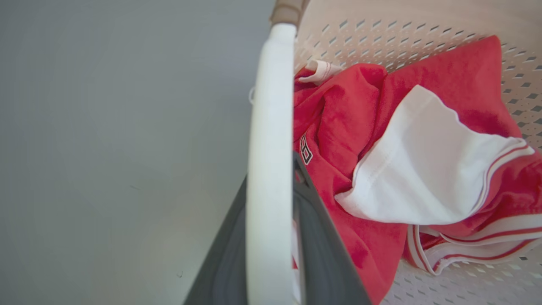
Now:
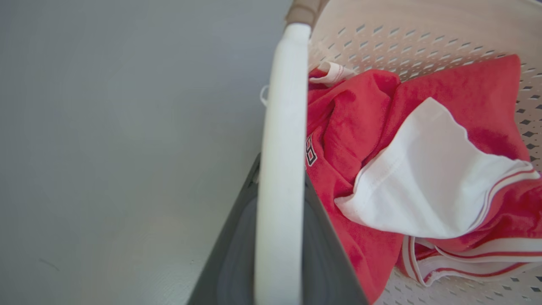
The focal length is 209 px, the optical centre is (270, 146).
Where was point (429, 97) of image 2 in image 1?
[417, 85]
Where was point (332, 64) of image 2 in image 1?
[319, 62]
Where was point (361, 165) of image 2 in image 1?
[358, 158]
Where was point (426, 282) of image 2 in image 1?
[435, 271]
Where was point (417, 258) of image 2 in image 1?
[424, 247]
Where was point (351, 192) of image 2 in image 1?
[350, 187]
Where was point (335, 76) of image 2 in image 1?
[323, 74]
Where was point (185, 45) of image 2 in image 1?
[172, 58]
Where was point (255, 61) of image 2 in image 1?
[243, 67]
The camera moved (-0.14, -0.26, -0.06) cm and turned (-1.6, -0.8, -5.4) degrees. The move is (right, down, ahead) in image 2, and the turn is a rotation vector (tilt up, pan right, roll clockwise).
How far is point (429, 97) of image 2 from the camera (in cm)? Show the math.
Match in image 1: (417, 85)
Lens distortion: small
Without the rotation = (417, 85) rotated by (1.6, 0.8, 5.4) degrees = (428, 93)
Shift in y = 93 - 97 = -4 px, too small to triangulate
Depth ≈ 13.0 cm
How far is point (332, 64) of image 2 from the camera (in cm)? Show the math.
Match in image 1: (319, 62)
Lens distortion: small
Without the rotation = (319, 62) rotated by (1.6, 0.8, 5.4) degrees = (331, 60)
Shift in y = 60 - 64 = -4 px, too small to triangulate
Depth ≈ 13.8 cm
